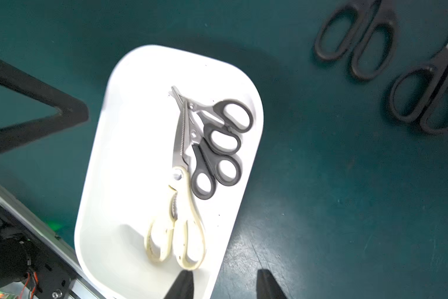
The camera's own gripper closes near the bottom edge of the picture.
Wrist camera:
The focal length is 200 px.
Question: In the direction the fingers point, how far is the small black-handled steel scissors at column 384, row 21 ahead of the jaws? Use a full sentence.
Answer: Counting only the direction the gripper points, the small black-handled steel scissors at column 384, row 21 are ahead of the jaw tips by 18.2 cm.

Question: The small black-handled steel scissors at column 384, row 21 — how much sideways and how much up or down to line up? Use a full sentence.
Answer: Lining up the fingers on the small black-handled steel scissors at column 384, row 21 means moving them 16.6 cm to the right and 12.8 cm up.

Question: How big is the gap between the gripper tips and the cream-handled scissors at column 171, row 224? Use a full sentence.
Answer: The gap between the jaw tips and the cream-handled scissors at column 171, row 224 is about 17.1 cm.

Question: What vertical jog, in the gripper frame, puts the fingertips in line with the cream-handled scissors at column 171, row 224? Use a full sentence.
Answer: For the arm to point straight at the cream-handled scissors at column 171, row 224, its up/down shift in the tool frame is 7.9 cm down.

